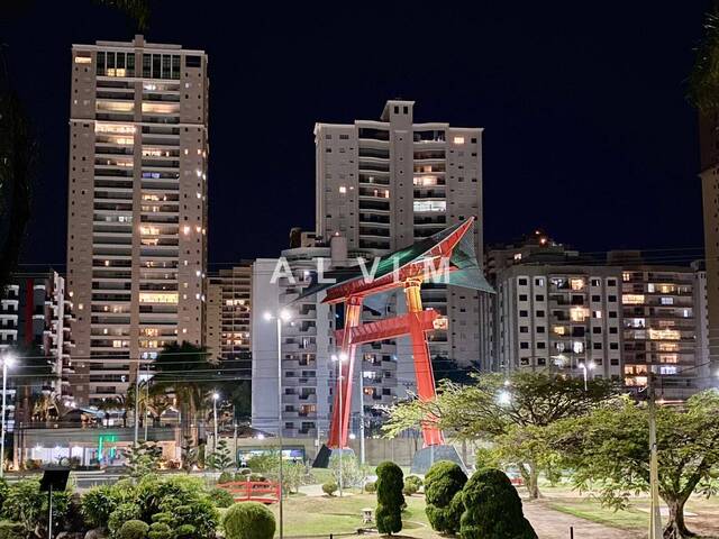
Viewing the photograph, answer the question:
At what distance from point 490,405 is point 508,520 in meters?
16.4

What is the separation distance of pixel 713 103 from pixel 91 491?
79.1 feet

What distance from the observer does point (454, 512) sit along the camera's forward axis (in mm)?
27266

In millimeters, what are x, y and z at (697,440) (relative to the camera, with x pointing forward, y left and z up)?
(25812, -9389, -4765)

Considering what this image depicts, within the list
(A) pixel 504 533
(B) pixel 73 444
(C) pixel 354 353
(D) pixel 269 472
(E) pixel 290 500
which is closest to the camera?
(A) pixel 504 533

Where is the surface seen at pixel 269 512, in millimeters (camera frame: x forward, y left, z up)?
(26766, 2608, -7015)

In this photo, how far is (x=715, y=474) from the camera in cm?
2667

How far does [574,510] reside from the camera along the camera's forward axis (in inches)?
1387

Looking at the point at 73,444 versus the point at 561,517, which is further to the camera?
the point at 73,444

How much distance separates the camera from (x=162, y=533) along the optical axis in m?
27.0

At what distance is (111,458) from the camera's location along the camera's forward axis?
253ft

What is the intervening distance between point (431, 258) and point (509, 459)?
20499 mm

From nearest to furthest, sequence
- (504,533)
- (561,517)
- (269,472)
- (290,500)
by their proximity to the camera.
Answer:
(504,533) → (561,517) → (290,500) → (269,472)

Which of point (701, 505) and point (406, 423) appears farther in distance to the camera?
point (406, 423)

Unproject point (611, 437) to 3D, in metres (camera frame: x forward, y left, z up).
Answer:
(26.17, -7.11, -4.74)

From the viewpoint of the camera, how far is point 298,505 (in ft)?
126

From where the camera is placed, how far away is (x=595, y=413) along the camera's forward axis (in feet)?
91.6

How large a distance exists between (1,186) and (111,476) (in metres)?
52.2

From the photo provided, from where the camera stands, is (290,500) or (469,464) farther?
(469,464)

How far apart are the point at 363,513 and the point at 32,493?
11.2m

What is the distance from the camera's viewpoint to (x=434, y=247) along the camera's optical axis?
49.0 metres

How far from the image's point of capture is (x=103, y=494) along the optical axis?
2919 cm

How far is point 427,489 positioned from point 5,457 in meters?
52.2
